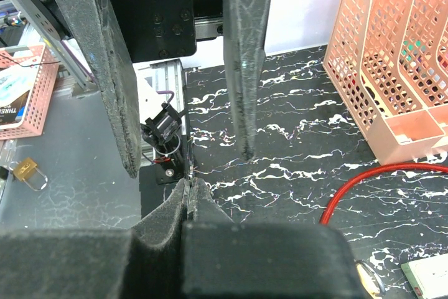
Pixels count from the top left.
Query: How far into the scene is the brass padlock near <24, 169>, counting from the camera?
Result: The z-distance from the camera to the brass padlock near <24, 169> is 70.4 centimeters.
